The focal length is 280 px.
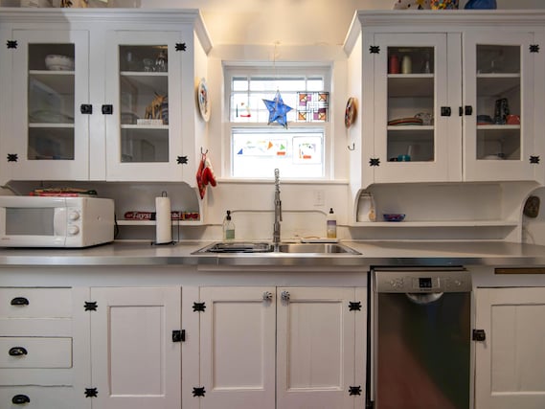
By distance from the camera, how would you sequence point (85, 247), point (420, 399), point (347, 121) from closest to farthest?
point (420, 399) < point (85, 247) < point (347, 121)

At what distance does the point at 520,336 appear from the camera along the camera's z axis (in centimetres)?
137

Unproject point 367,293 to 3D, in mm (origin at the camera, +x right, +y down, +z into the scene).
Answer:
(469, 439, 1373)

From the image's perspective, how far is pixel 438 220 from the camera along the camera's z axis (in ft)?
6.51

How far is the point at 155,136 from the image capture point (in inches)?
68.5

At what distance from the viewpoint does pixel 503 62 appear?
1700 millimetres

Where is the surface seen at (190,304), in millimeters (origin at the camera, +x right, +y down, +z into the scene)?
(-399, 483, 1358)

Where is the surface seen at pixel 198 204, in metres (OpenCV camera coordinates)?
(-0.51, 0.00, 1.93)

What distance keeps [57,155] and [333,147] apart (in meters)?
1.79

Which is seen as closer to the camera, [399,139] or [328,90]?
[399,139]

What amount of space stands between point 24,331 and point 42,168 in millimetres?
917

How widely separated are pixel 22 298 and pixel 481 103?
8.97 feet

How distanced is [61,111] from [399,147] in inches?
82.8

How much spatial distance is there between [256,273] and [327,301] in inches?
14.7

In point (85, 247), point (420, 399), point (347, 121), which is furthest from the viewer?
point (347, 121)

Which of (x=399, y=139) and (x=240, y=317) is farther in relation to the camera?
(x=399, y=139)

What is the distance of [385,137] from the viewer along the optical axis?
1.69m

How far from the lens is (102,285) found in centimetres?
135

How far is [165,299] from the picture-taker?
1359 mm

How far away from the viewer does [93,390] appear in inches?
53.3

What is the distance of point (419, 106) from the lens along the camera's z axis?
5.74ft

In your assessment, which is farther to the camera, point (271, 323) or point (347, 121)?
point (347, 121)

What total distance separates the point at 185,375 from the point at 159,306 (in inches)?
14.3
